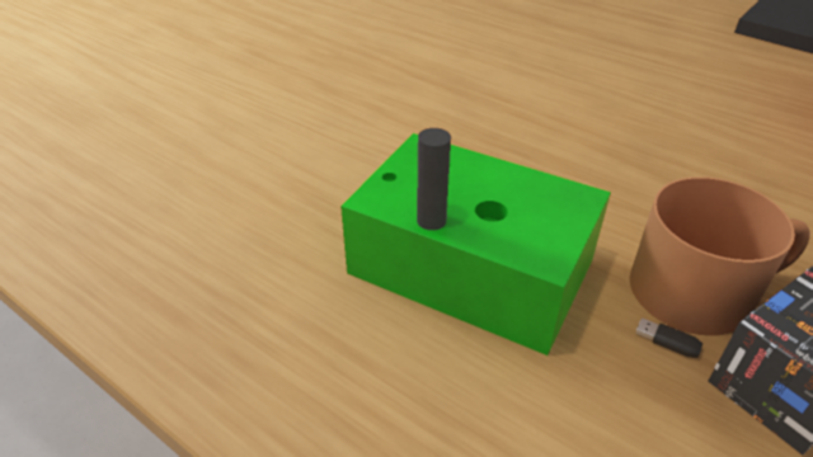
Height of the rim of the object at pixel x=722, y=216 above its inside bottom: 6.8 centimetres
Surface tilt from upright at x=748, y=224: 0°
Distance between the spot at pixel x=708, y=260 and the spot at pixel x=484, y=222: 14.3 centimetres
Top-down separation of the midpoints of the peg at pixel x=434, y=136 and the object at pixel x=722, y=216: 19.5 centimetres
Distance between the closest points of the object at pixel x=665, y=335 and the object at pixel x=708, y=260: 0.7 centimetres
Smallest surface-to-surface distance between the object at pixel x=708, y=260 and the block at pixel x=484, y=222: 2.9 centimetres
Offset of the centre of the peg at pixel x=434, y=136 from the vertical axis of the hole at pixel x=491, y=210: 4.3 centimetres
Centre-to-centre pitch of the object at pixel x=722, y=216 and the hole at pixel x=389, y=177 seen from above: 23.0 centimetres
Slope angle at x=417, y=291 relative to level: 90°
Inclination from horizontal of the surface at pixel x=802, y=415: 90°
